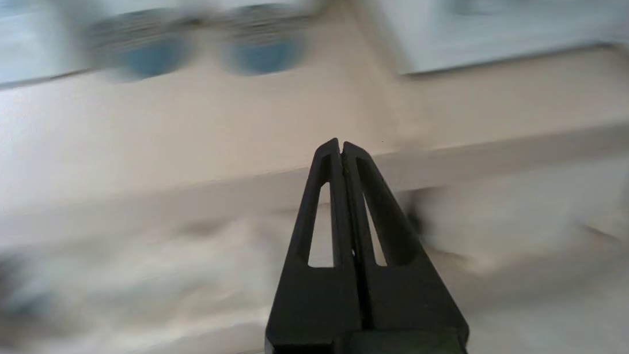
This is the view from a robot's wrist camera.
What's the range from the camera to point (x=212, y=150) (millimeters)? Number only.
489
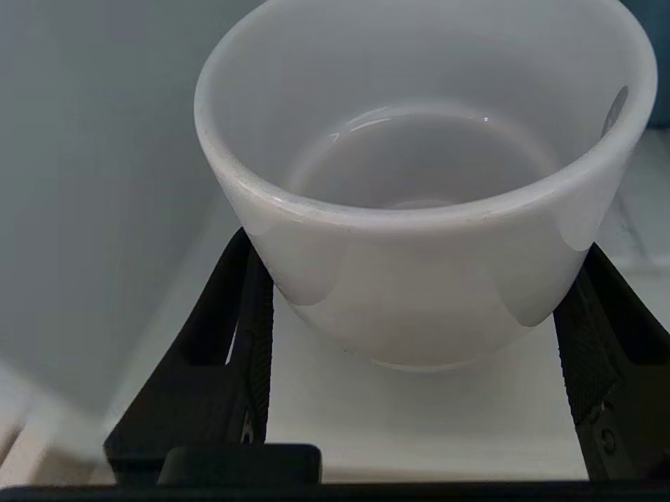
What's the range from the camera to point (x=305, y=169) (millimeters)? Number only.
124
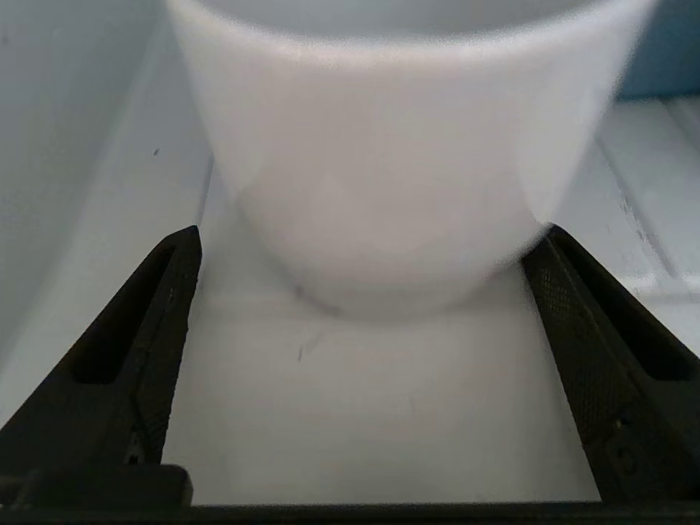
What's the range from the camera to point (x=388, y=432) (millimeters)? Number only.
106
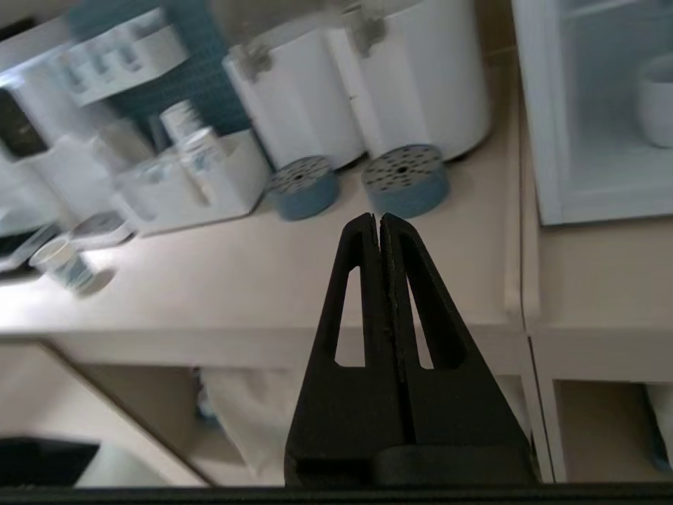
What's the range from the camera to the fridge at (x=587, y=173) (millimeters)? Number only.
484
